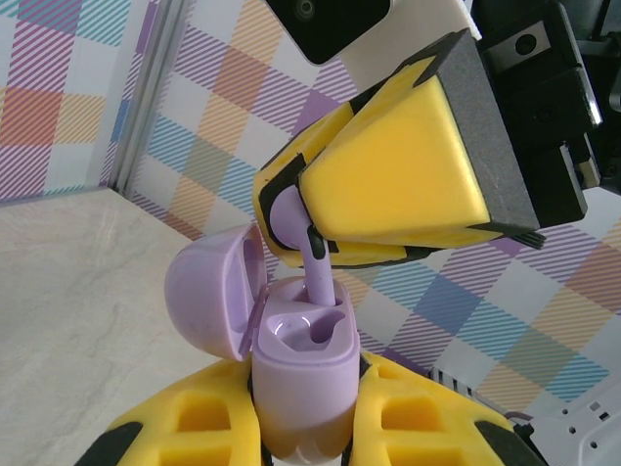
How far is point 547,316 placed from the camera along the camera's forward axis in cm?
65.0

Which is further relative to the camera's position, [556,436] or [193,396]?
[556,436]

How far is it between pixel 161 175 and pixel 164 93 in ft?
0.537

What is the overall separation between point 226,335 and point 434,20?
0.136 meters

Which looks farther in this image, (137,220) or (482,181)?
(137,220)

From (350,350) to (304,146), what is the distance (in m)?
0.066

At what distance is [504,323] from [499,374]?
0.331 ft

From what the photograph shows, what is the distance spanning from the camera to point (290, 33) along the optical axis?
0.151 m

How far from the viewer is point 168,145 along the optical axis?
0.775 metres

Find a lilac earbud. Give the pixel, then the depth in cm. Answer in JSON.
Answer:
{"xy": [318, 278], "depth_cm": 8.5}

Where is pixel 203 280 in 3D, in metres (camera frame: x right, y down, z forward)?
(-0.018, 0.008, 0.066)

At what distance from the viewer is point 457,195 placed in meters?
0.083

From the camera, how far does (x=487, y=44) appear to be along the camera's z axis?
12.4 centimetres

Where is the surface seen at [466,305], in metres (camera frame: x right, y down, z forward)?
(0.277, 0.129, 0.682)

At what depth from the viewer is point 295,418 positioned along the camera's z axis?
0.063 m

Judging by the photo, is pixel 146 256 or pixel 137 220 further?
pixel 137 220

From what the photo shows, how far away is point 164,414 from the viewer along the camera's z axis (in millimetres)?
61

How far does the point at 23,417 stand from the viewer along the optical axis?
0.326 m

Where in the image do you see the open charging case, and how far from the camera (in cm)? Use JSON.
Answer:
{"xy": [300, 376], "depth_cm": 6.1}
